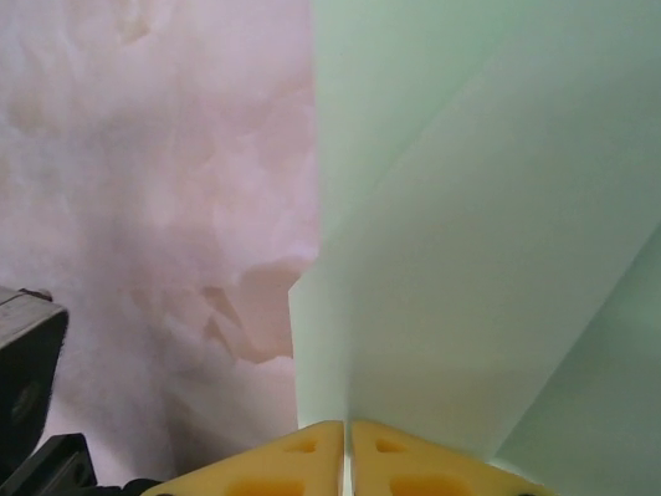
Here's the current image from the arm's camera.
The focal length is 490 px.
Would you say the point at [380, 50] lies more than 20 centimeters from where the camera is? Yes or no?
No
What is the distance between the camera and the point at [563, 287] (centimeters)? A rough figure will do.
The camera is 8 centimeters from the point at [563, 287].
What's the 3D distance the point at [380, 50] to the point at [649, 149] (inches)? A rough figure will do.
2 inches or so.
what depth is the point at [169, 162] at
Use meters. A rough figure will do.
Looks like 0.13 meters.
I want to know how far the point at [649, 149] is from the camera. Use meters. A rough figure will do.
It's about 0.07 meters away.
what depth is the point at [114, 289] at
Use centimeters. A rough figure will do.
I'd estimate 16 centimeters.
